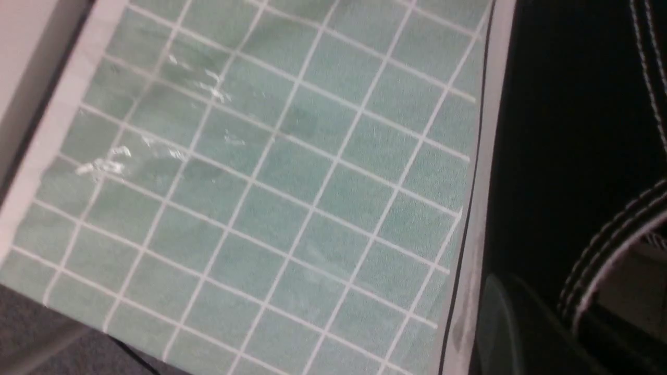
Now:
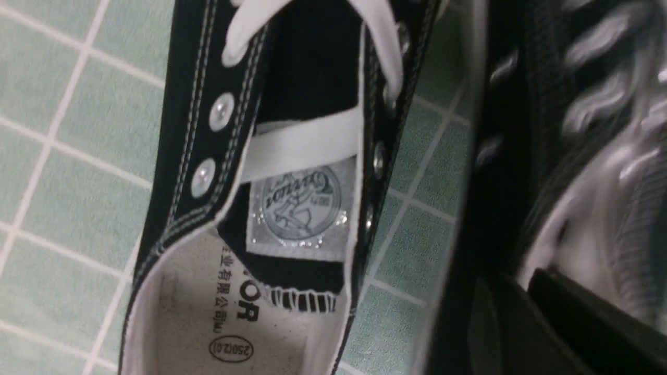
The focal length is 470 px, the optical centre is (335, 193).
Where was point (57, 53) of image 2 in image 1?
[346, 108]
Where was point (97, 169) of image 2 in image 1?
[362, 174]
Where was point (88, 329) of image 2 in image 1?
[350, 270]
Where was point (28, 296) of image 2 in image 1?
[317, 248]
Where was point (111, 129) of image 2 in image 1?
[372, 152]
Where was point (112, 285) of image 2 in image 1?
[365, 244]
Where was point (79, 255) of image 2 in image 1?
[348, 225]
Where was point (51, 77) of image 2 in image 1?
[341, 121]
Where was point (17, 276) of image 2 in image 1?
[312, 236]
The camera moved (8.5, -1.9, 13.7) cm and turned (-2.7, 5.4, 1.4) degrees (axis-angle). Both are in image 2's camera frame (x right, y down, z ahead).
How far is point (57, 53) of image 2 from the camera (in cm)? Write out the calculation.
In image 1: (346, 108)
Lens distortion: small
With the camera's turn undone = (346, 108) rotated by (2.7, -5.4, -1.4) degrees = (299, 85)
Parallax in x = 299 - 57 = 242 px
Pixels from centre = 299 - 335 = -36 px
Depth = (focal length * move right - pixels from centre * move ahead) / parallax = (470 * 8.5 - (-36) * 13.7) / 242 = (3995 - (-493.2)) / 242 = 4488.2 / 242 = 18.5 cm
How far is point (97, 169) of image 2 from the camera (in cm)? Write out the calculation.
In image 1: (362, 174)
Lens distortion: small
With the camera's turn undone = (362, 174) rotated by (2.7, -5.4, -1.4) degrees = (317, 152)
Parallax in x = 317 - 97 = 220 px
Pixels from centre = 317 - 335 = -18 px
Depth = (focal length * move right - pixels from centre * move ahead) / parallax = (470 * 8.5 - (-18) * 13.7) / 220 = (3995 - (-246.6)) / 220 = 4241.6 / 220 = 19.3 cm
